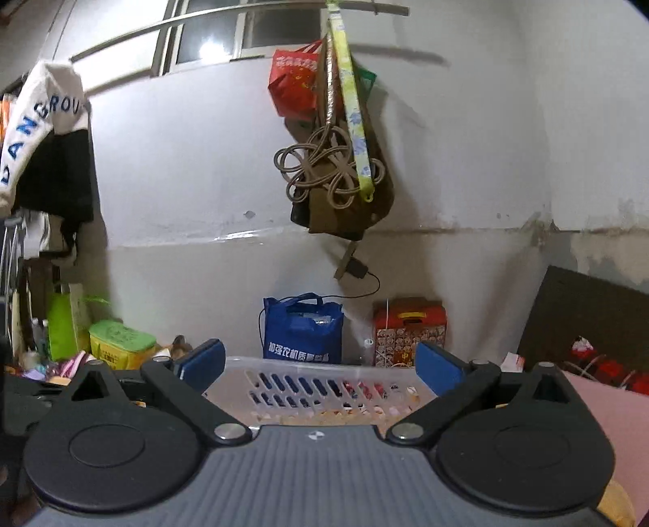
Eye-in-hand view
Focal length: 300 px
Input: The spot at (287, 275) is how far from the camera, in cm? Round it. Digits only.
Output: 101
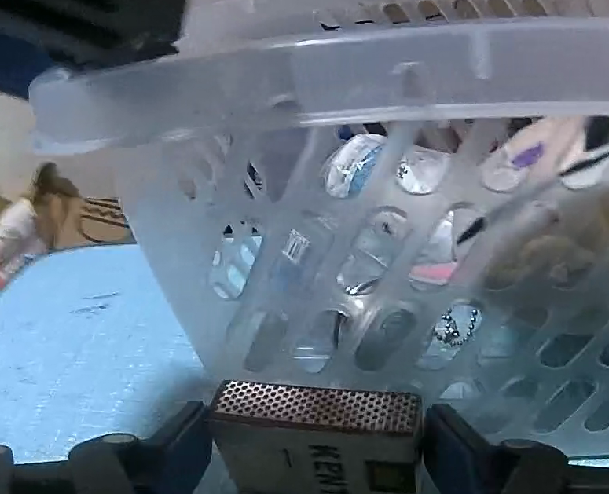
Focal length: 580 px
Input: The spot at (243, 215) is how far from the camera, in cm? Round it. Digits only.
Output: 13
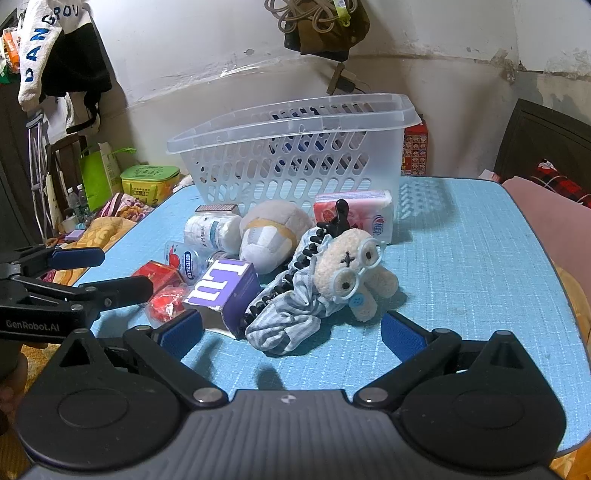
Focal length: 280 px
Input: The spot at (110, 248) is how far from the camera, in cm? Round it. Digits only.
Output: 38
